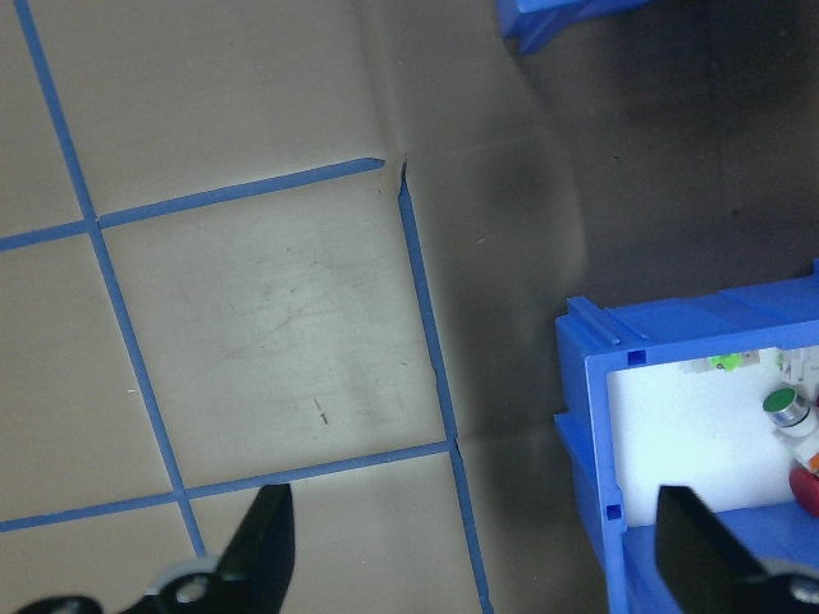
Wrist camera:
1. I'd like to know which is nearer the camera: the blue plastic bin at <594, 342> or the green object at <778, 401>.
The blue plastic bin, by the look of it.
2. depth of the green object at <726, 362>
Looks like 415mm.
